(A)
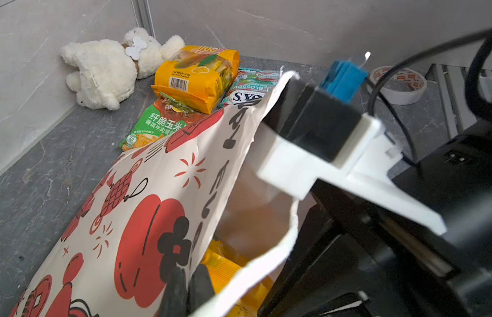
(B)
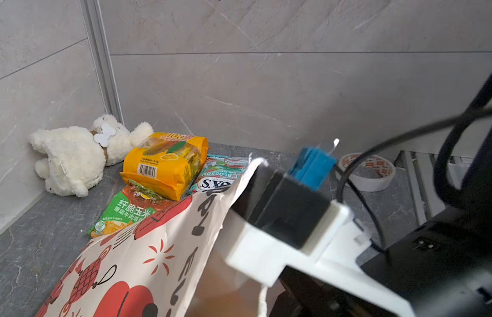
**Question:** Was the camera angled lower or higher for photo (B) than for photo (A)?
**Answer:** higher

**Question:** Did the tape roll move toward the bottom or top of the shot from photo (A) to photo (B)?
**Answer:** bottom

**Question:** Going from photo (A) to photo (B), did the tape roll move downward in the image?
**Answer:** yes

